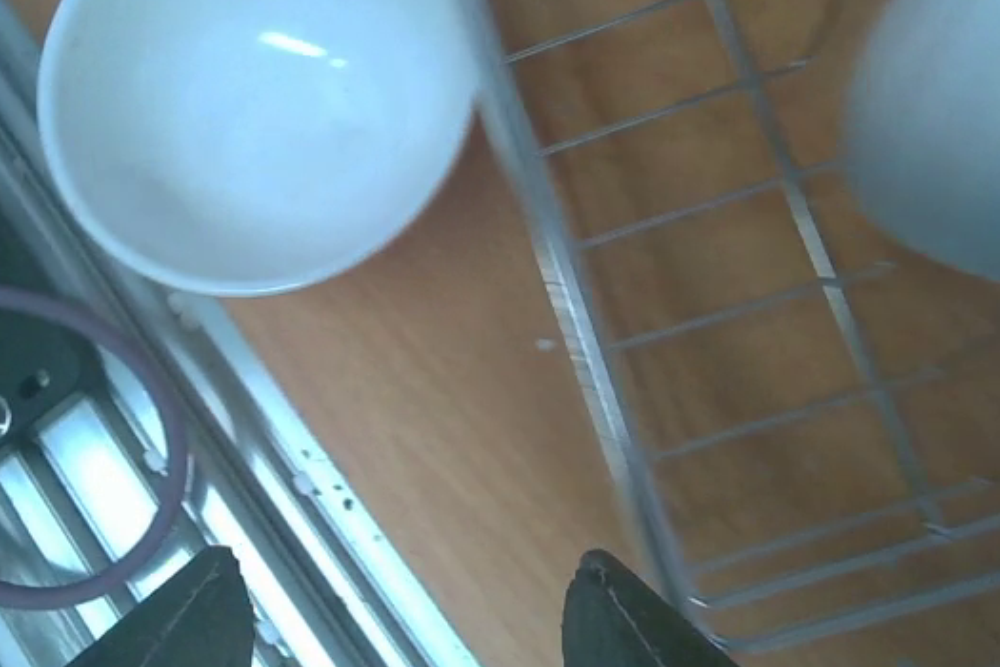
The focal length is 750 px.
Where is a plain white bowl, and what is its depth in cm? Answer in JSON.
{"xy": [260, 80], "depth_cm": 23.2}
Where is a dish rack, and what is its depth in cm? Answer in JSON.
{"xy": [825, 376], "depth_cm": 22.0}
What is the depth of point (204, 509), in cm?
23.5
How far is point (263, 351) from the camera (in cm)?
24.2
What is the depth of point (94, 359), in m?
0.242
